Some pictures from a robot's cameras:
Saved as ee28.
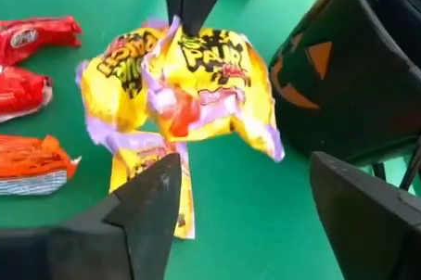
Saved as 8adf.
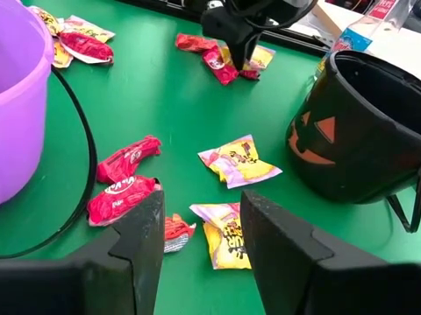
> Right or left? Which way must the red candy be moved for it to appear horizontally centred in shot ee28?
Right
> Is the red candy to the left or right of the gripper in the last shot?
Left
